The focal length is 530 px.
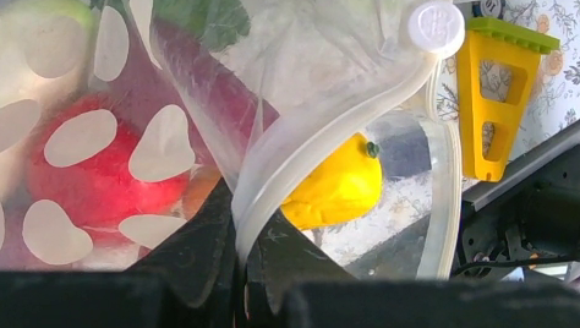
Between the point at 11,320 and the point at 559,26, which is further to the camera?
the point at 559,26

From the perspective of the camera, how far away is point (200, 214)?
0.112 meters

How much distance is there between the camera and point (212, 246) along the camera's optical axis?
3.69 inches

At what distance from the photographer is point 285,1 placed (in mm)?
136

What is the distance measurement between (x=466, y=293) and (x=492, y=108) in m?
0.477

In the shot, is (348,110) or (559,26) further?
(559,26)

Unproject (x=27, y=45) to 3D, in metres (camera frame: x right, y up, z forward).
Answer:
(-0.115, 0.051, 0.218)

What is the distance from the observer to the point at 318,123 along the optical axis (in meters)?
0.113

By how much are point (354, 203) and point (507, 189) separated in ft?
1.074

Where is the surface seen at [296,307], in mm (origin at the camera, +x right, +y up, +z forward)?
(0, -10, 36)

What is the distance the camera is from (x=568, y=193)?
1.603ft

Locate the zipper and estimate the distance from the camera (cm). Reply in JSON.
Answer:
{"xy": [335, 129], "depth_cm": 11.2}

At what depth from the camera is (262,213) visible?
0.108 metres

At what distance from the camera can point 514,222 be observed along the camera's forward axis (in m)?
0.507

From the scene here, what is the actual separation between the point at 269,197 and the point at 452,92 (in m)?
0.390

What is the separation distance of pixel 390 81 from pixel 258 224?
0.044m

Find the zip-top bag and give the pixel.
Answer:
(133, 53)

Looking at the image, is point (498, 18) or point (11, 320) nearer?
point (11, 320)

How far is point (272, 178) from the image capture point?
0.358ft
